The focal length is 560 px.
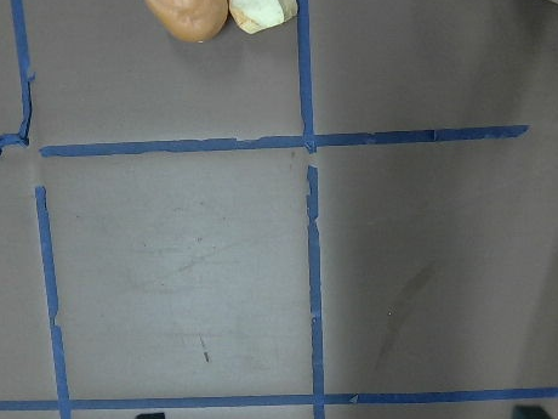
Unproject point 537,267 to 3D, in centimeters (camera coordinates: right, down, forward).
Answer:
(22.7, 5.1, 48.7)

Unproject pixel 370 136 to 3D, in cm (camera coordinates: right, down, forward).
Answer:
(7.8, -6.2, 47.8)

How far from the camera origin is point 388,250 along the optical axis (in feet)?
1.616

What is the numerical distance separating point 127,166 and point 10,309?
0.174m

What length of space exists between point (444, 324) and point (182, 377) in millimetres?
245

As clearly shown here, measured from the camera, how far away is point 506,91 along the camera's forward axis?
46.5 cm

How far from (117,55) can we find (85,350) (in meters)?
0.267

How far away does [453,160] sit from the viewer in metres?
0.477

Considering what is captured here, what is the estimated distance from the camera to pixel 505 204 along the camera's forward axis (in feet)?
1.574

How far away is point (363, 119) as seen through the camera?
1.563 ft

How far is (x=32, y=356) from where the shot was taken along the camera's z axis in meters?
0.527

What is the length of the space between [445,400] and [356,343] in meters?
0.099

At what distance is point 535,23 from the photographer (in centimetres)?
45.6

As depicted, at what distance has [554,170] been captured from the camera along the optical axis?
473mm

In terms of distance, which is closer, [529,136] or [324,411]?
[529,136]

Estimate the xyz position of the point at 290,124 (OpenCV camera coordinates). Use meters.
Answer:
(0.010, -0.072, 0.481)

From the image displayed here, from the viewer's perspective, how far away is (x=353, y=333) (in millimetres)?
506

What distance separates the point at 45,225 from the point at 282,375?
253mm

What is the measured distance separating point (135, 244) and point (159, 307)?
0.062 m

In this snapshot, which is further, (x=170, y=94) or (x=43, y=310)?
(x=43, y=310)

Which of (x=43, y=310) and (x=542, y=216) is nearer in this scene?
(x=542, y=216)
